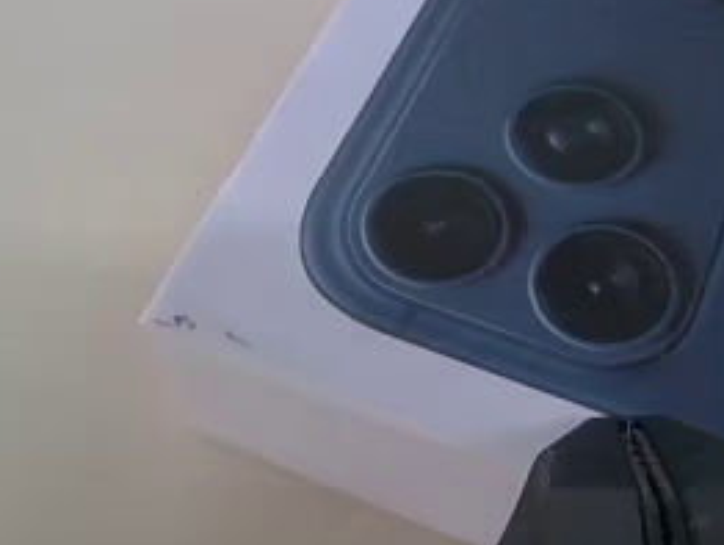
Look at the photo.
Compute the depth of the spot at [233, 311] in camera coordinates. Reply in plain English.
=> As far as I can tell, the spot at [233, 311] is 112 mm from the camera.
how far away is the spot at [717, 106] from the camera in this shot
Reply in plain English.
=> The camera is separated from the spot at [717, 106] by 118 mm.
Work out how far the spot at [548, 150] is from the camera's viewpoint. Reply in plain English.
=> Looking through the camera, the spot at [548, 150] is about 116 mm away.
Quick check: how far is the spot at [233, 311] from the spot at [139, 521]? Reply in plain English.
=> From the spot at [233, 311] to the spot at [139, 521] it is 30 mm.
From this vantage point, how far off is the spot at [139, 521]? Reply in plain English.
=> The distance between the lens and the spot at [139, 521] is 126 mm.
At what distance from the camera does the spot at [366, 236] appear? Reply in plain English.
=> The range from the camera to the spot at [366, 236] is 114 mm.
